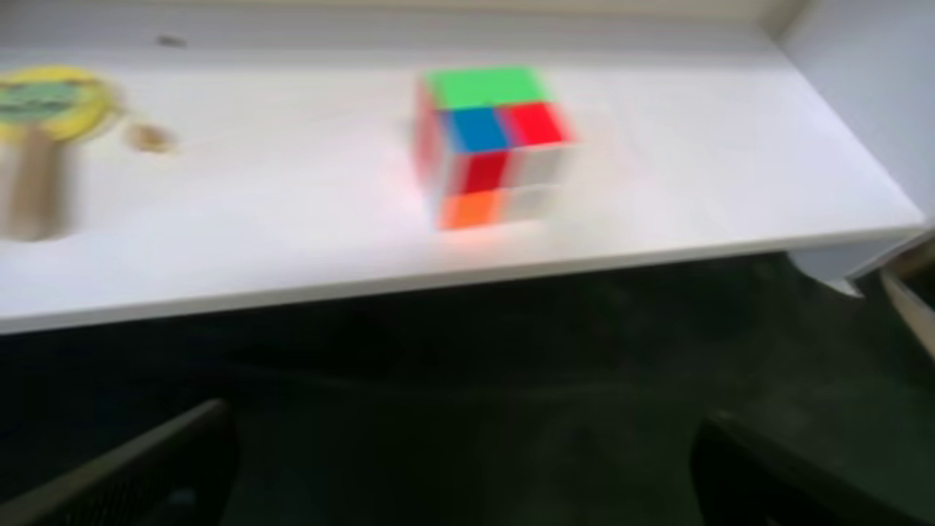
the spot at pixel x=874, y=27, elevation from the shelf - 4.5 cm
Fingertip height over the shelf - 7.9 cm
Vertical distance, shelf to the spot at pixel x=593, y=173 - 0.0 cm
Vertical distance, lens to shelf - 17.8 cm
